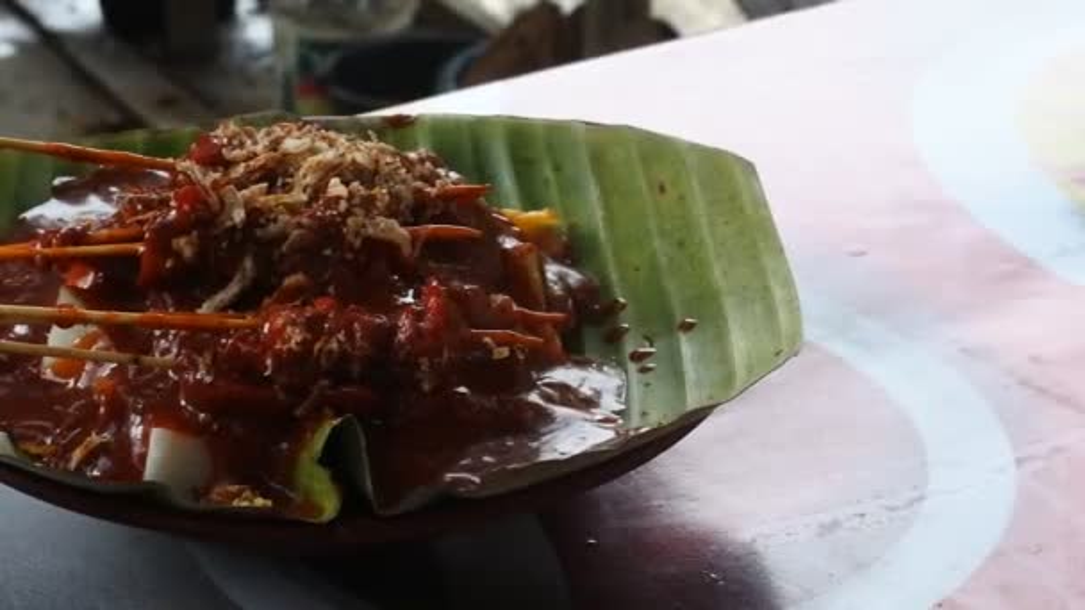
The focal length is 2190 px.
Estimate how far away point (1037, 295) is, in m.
0.678
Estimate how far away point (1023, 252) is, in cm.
70.2
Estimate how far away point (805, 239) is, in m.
0.709
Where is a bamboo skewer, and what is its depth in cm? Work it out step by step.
Pixel: (509, 337)
Endpoints: (472, 332), (545, 343)
Apparent span = √((545 − 472)² + (343 − 332)²) = 74 px
Real span ≈ 1.9 cm
Distance = focal length × real span / apparent span = 2190 × 1.9 / 74 = 56.2 cm
